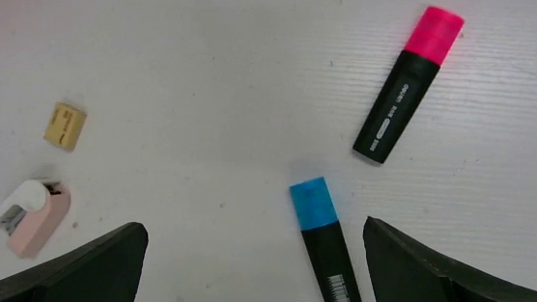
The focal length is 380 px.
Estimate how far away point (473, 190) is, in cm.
25.2
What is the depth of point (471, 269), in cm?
9.3
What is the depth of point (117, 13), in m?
0.30
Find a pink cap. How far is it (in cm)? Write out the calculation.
Location: (438, 29)
Edge pixels: (423, 56), (447, 11)
Size in pixels = sqrt((447 - 423)^2 + (56 - 11)^2) = 51 px
True size: about 3.2 cm
Depth = focal length * true size / size in pixels = 380 * 3.2 / 51 = 23.8 cm
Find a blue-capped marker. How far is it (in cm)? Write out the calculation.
Location: (322, 233)
Edge pixels: (310, 260), (346, 248)
Size in pixels = sqrt((346 - 310)^2 + (260 - 248)^2) = 38 px
True size: about 2.6 cm
Depth = focal length * true size / size in pixels = 380 * 2.6 / 38 = 26.0 cm
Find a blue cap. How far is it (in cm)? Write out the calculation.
Location: (316, 212)
Edge pixels: (306, 181), (320, 227)
Size in pixels = sqrt((320 - 306)^2 + (227 - 181)^2) = 48 px
True size: about 3.3 cm
Depth = focal length * true size / size in pixels = 380 * 3.3 / 48 = 26.1 cm
